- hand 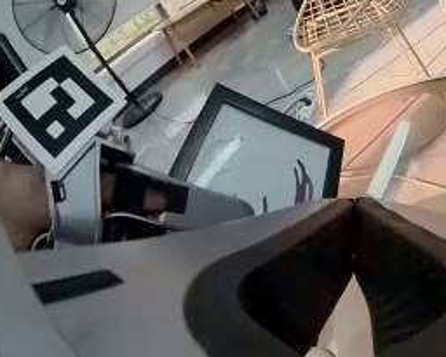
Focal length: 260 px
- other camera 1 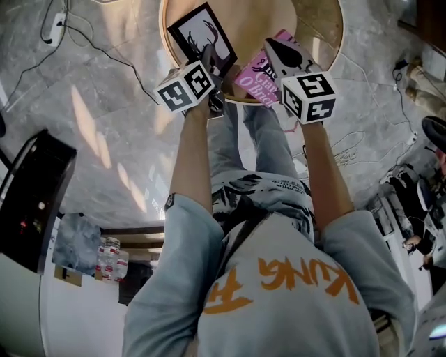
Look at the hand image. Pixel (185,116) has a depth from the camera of 1.9 m.
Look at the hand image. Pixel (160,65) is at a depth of 2.7 m.
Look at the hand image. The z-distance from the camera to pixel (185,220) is 0.2 m.
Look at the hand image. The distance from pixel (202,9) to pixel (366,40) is 1.6 m.
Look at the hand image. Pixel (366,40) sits 1.2 m from the camera.
